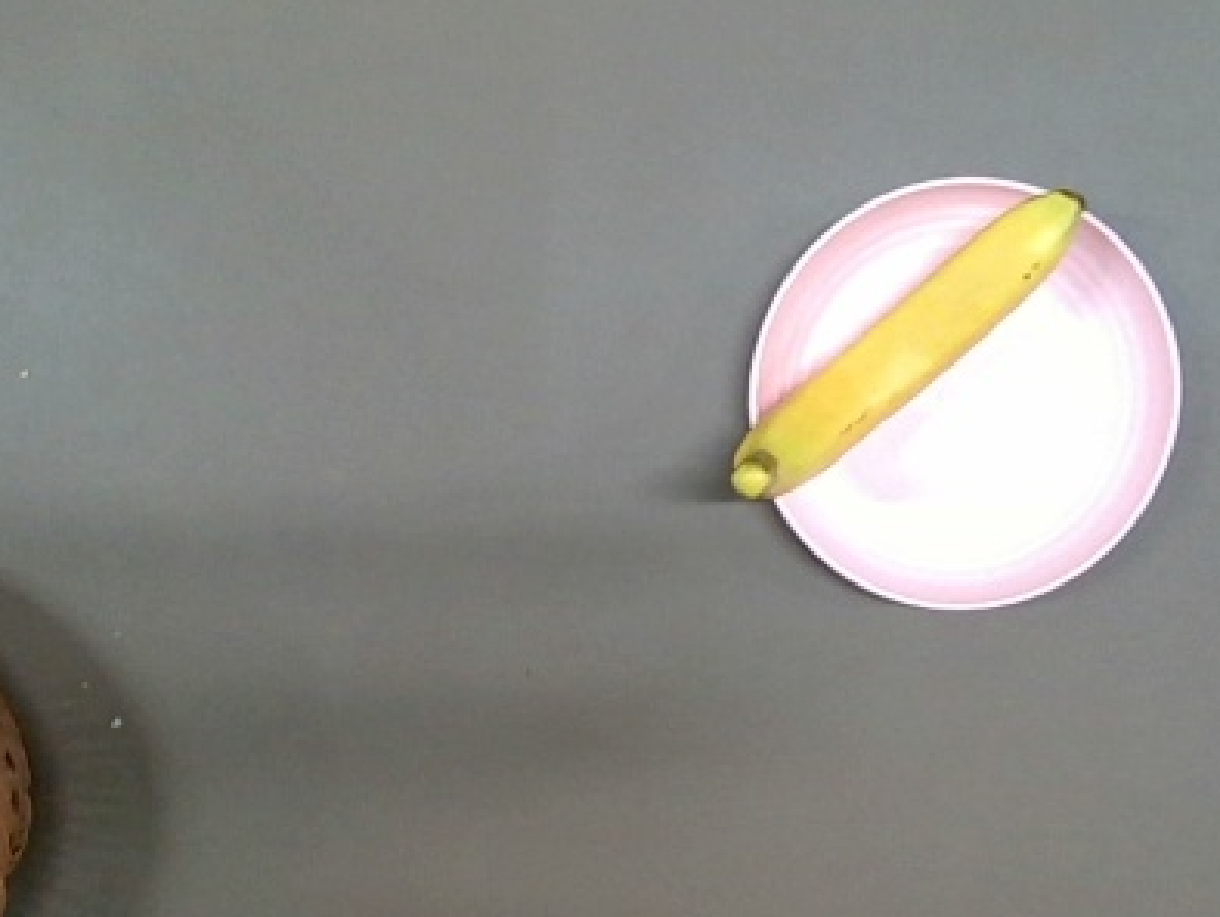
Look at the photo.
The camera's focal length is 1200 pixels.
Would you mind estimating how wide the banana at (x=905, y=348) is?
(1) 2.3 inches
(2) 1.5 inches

(2)

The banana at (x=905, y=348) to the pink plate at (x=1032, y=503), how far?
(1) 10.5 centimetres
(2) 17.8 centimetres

(1)

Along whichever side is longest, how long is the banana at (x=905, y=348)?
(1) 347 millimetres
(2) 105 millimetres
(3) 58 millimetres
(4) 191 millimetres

(4)

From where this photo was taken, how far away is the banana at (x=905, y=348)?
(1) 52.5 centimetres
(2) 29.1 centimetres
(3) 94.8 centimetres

(1)

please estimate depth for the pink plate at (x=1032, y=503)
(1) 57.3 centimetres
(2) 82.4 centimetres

(1)

